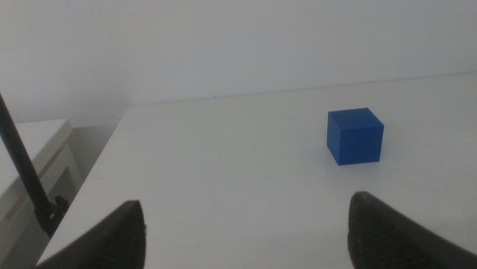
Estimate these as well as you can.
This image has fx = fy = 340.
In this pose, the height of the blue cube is 51 mm.
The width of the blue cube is 66 mm.
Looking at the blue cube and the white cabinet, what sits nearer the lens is the blue cube.
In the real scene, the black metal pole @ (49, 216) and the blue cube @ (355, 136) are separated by 412 mm, point to point.
